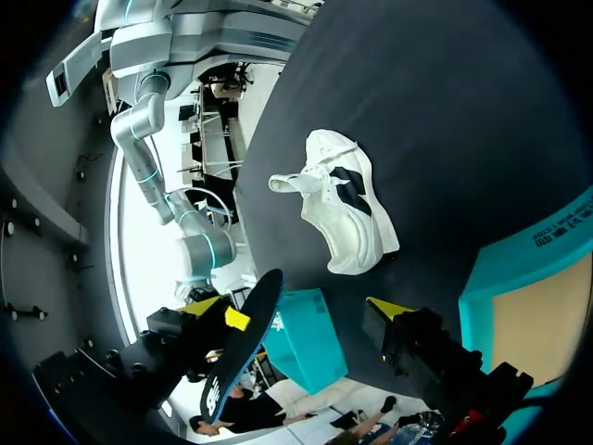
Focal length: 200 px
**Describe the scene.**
A white shoe with dark markings lies on a dark table, between the jaws of a gripper that is holding a dark insole. Teal boxes sit near the lower part of the view, and a white robot arm is at the upper left. People and a bright room can be seen in the background.

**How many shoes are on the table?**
Just one

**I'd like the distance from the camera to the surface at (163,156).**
3.18 m

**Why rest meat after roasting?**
Resting lets the juices settle back into the meat, so less runs out when it is cut.

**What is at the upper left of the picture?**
A white robot arm

